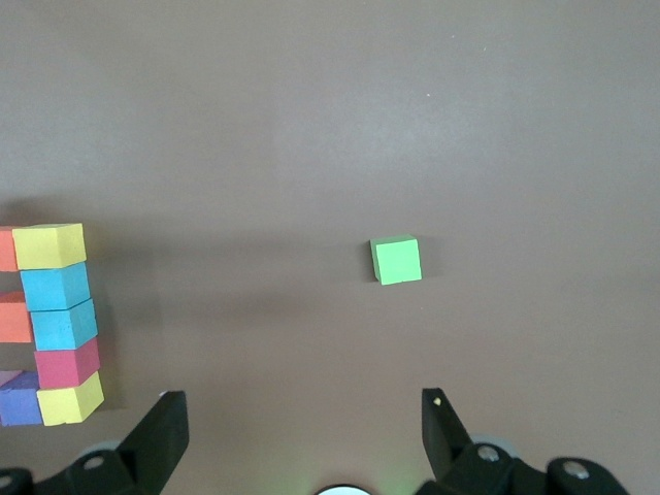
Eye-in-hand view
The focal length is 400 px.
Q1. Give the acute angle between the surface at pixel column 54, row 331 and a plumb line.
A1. 89 degrees.

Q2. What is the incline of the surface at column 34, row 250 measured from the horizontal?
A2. 0 degrees.

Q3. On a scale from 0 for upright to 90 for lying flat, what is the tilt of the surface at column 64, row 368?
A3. 89 degrees.

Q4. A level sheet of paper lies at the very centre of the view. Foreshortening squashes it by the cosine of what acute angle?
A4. 10 degrees.

